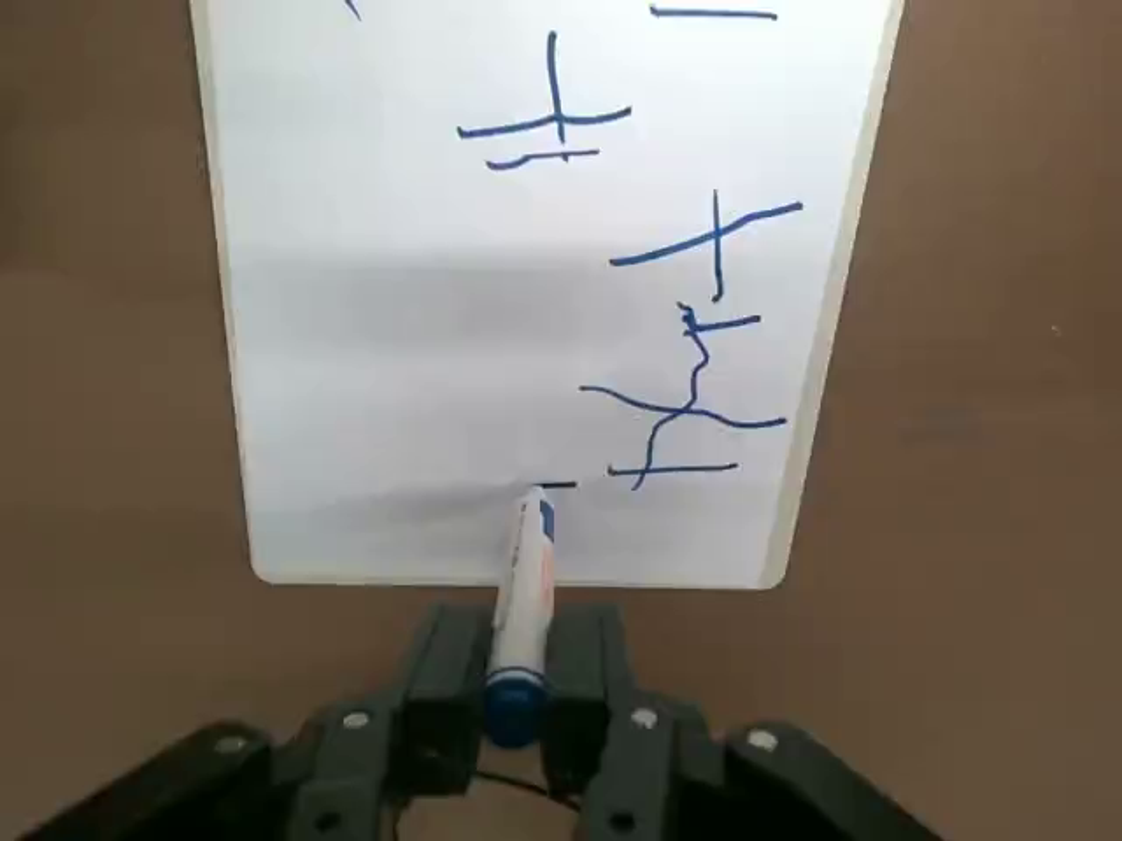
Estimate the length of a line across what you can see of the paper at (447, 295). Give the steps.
Actual size ≈ 22.1 cm
Opposite edges: (223, 295), (842, 295)
Apparent size = 842 - 223 = 619 px
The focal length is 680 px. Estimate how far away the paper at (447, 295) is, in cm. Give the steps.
Distance = focal length * actual size / apparent size = 680 * 22.1 / 619 = 24.3 cm
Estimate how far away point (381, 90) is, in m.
0.214
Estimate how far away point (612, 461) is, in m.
0.267
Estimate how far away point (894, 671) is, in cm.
31.9
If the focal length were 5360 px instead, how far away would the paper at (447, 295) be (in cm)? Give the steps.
Distance = focal length * actual size / apparent size = 5360 * 22.1 / 619 = 191.4 cm
